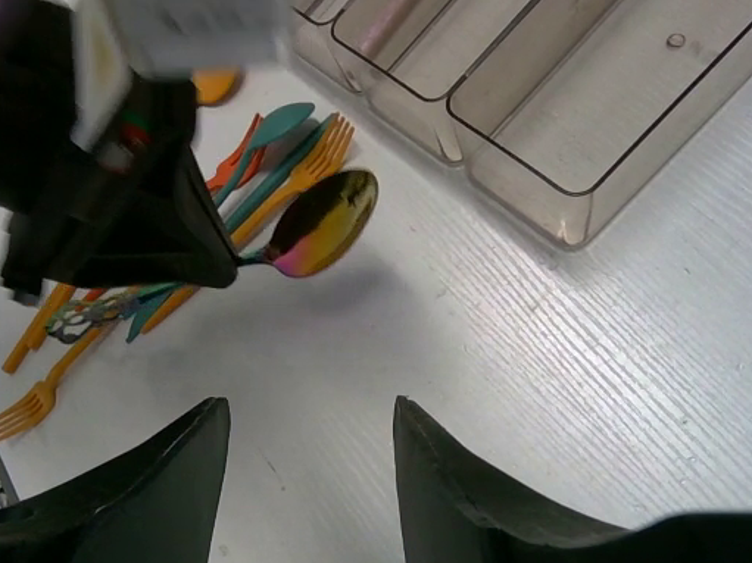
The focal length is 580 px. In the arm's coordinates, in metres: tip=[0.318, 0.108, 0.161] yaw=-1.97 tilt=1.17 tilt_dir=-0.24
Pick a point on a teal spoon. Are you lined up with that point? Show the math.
Teal spoon: at (290, 116)
Going straight down, the gripper lands at: (424, 455)
Gap right in the picture ≈ -0.064 m
Gap up in the picture ≈ 0.186 m
Picture right, in the arm's axes = (cos(yaw), sin(yaw)) = (cos(-1.97), sin(-1.97)) = (-0.389, -0.921)
Picture up, in the arm's axes = (-sin(yaw), cos(yaw)) = (0.921, -0.389)
Move = gap right × picture right + gap up × picture up = -0.064 × (-0.389, -0.921) + 0.186 × (0.921, -0.389) = (0.196, -0.013) m
Goal = tip + move = (0.318, 0.108) + (0.196, -0.013) = (0.514, 0.095) m
Distance to move = √(0.196² + (-0.013)²) = 0.196 m
Lined up (within 0.02 m)? 0.196 ≥ 0.02, so no
